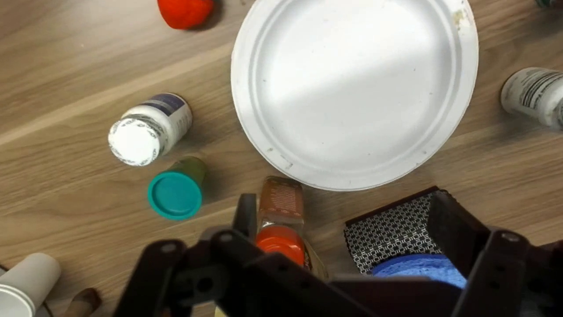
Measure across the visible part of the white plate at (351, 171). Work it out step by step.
Actual size ≈ 21.7 cm
Opposite edges: (232, 95), (471, 95)
Size in the image = 471 − 232 = 239 px
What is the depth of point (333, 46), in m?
0.295
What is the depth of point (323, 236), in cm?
38.1
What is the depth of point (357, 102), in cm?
31.5
